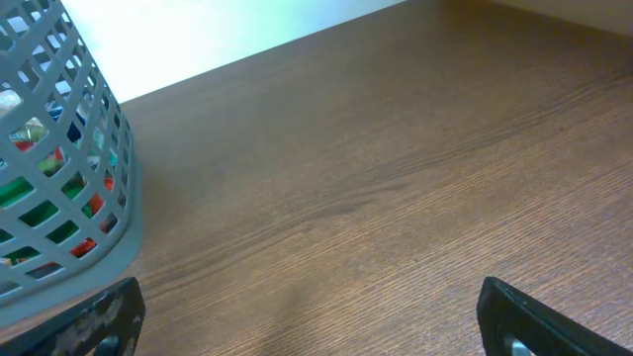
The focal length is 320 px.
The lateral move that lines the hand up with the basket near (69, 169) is 17.3 centimeters to the left.
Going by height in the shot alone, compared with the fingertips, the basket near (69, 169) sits higher.
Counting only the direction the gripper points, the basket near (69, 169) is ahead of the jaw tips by 13.3 centimeters.
